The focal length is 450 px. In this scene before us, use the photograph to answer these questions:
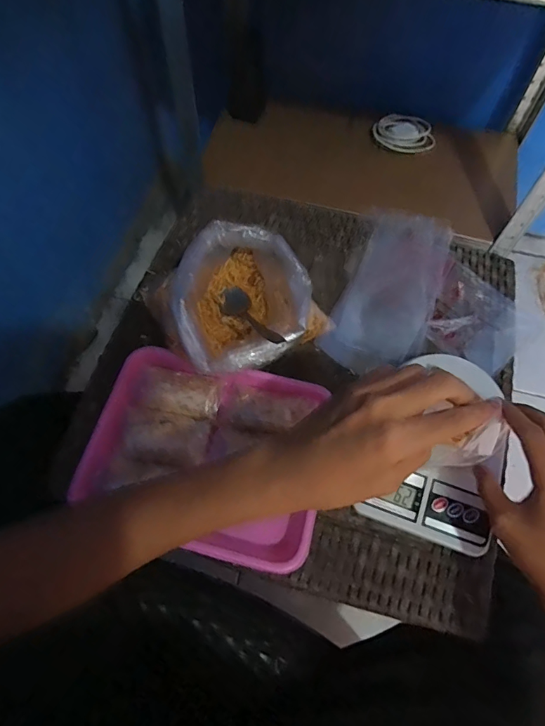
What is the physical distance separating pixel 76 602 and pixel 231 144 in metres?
0.771

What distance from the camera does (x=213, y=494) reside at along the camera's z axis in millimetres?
296

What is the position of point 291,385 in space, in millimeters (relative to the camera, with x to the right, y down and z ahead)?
(19, 23, 453)

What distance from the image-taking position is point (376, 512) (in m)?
0.423

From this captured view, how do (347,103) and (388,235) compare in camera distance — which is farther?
(347,103)

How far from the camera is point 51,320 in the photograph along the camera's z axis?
0.940 metres

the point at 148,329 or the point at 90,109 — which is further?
the point at 90,109

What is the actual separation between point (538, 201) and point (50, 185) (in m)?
0.812

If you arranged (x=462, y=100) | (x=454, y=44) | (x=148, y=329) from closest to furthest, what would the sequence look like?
(x=148, y=329)
(x=454, y=44)
(x=462, y=100)

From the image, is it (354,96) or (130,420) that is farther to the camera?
(354,96)

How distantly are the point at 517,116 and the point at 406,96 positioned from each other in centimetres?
21.6

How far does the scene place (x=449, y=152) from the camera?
83.8 cm

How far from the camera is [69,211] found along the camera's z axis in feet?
2.834

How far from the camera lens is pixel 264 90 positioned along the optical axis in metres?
0.840

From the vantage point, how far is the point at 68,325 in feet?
3.249

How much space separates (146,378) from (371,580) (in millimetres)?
286

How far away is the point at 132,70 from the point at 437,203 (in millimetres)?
651

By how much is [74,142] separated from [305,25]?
1.508 feet

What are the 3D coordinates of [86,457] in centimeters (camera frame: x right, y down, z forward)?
(-17.3, 8.8, 41.6)

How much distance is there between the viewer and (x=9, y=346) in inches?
34.51

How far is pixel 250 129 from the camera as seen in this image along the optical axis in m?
0.858

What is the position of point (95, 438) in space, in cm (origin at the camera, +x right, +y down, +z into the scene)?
(-16.7, 7.1, 42.3)

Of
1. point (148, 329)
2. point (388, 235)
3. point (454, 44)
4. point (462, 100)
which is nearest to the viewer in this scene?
point (148, 329)
